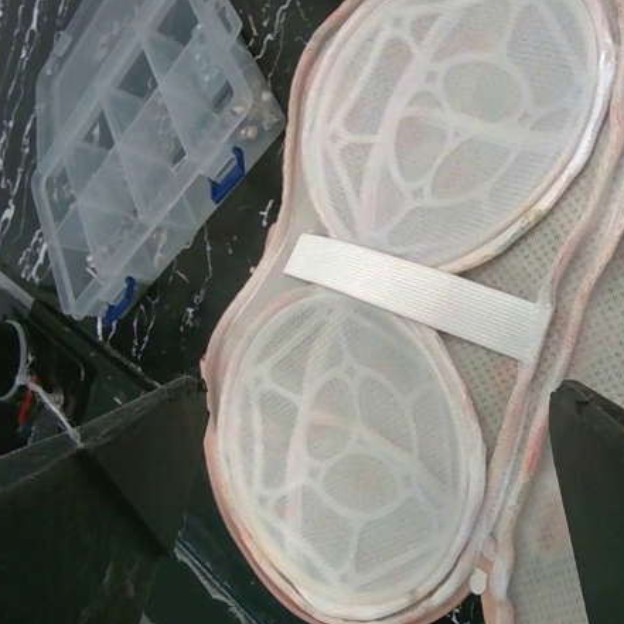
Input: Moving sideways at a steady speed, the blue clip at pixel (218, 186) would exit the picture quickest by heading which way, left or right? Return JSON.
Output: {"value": "left"}
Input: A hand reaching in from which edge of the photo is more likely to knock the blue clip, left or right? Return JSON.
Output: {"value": "left"}
